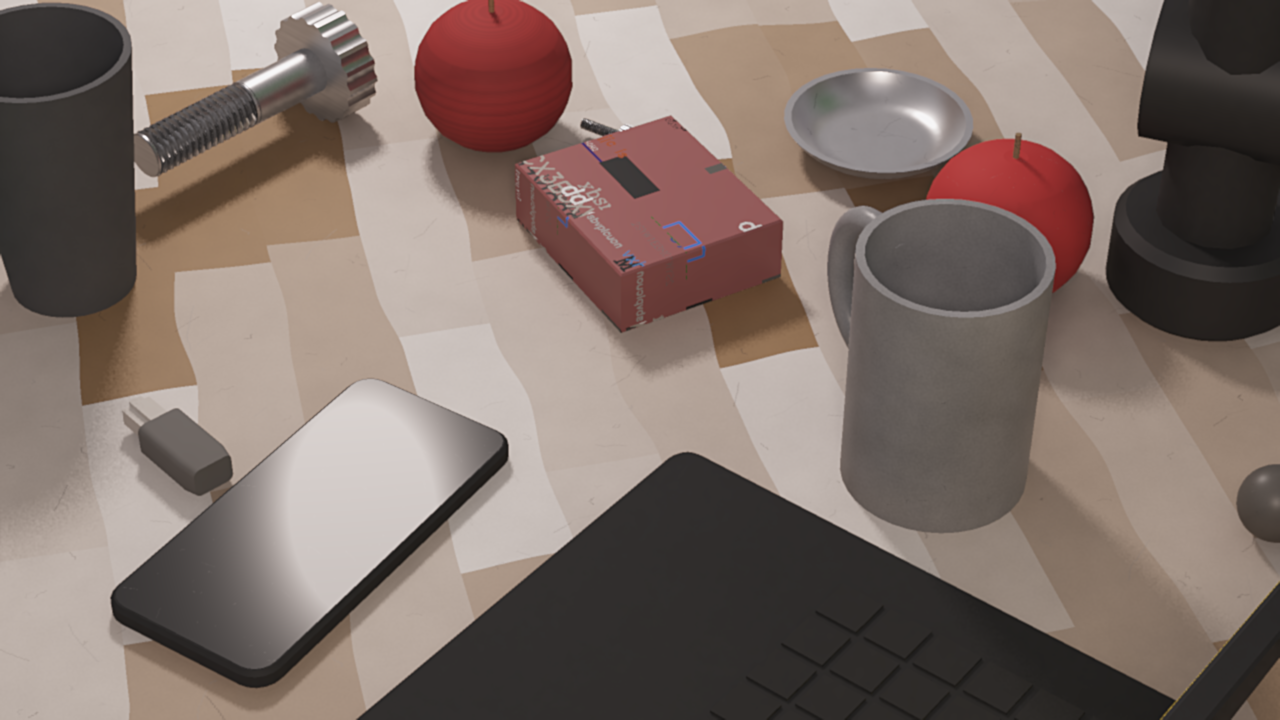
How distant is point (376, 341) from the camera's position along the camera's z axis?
962 millimetres

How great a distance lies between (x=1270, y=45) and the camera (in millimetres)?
893

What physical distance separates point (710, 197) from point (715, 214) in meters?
0.011

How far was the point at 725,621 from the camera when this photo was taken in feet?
2.723

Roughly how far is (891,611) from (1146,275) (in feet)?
0.656

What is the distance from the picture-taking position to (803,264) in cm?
100.2

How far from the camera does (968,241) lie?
0.879 metres

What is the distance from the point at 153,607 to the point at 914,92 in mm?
415

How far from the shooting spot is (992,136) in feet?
3.519

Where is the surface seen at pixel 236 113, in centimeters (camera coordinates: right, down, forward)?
(-16.3, -10.0, 103.3)

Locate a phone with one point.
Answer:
(309, 532)

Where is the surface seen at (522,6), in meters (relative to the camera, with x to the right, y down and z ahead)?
(-0.048, -0.144, 1.039)

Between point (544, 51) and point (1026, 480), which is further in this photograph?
point (544, 51)

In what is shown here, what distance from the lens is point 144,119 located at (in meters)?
1.078

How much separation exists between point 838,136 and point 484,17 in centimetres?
15.6

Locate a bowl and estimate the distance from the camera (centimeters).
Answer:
[878, 122], 107.3 centimeters

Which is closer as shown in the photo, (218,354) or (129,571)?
(129,571)

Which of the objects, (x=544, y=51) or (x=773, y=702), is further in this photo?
(x=544, y=51)

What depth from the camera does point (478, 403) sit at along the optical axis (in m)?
0.934
